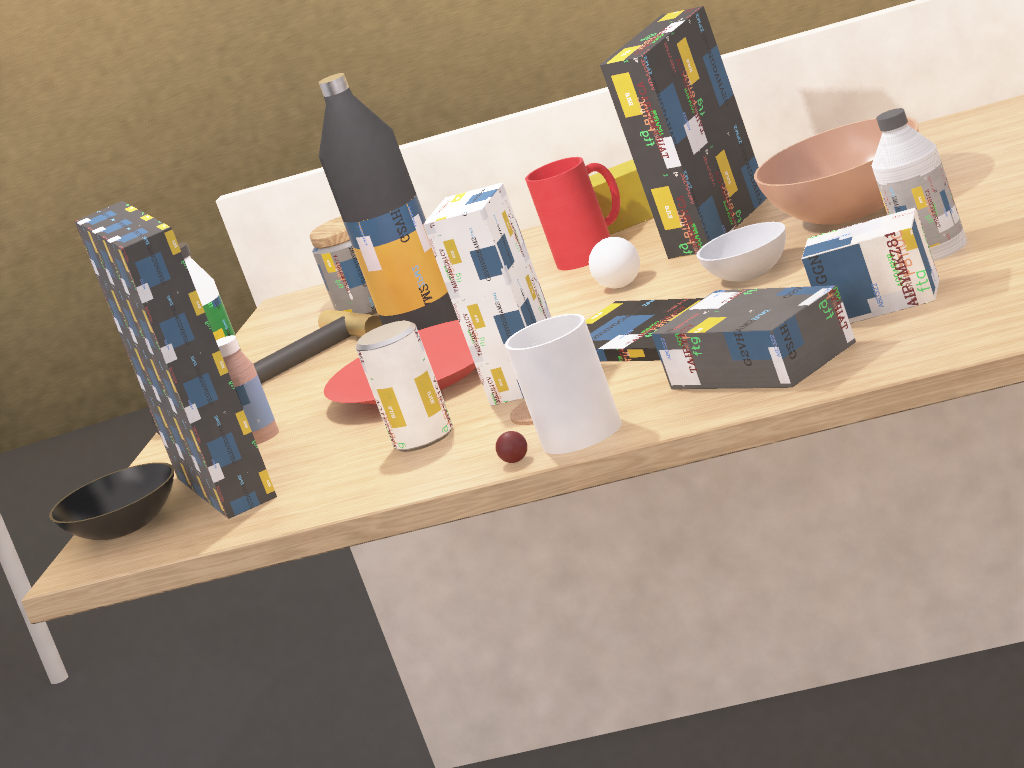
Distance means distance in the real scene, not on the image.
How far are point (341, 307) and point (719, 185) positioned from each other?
0.496 m

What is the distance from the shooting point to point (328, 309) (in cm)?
448.7

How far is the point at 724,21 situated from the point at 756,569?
7.102ft

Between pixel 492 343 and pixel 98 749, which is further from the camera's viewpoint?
pixel 98 749

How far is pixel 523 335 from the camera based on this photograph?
3716mm

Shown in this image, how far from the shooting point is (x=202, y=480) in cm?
390.3

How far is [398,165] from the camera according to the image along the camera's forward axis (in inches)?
164.38

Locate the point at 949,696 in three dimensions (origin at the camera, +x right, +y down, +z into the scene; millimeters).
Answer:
(525, 375, 4499)

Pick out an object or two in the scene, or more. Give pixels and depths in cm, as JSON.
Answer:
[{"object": "bowl", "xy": [744, 251], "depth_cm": 406.2}, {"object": "can", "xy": [404, 386], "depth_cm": 382.9}]

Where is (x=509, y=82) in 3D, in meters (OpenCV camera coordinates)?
(-0.004, -0.536, 6.666)

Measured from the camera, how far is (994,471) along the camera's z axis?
4.501 m

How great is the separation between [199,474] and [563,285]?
0.547 m

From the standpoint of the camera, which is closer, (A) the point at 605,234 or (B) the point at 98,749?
(A) the point at 605,234

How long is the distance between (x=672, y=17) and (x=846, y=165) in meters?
0.258

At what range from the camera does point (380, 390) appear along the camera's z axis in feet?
12.593

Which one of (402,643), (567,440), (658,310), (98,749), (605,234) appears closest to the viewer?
(567,440)

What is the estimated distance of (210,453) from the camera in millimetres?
3837

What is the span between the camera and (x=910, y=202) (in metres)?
3.833
